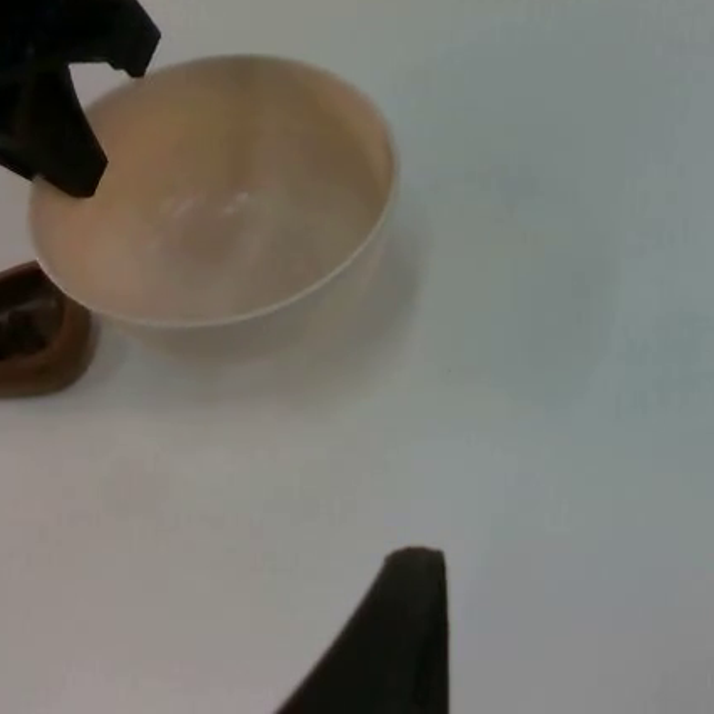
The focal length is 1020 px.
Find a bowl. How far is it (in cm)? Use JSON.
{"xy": [243, 201], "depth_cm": 52.3}
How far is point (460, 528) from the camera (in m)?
0.435
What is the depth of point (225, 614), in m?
0.417
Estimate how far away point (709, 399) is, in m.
0.471
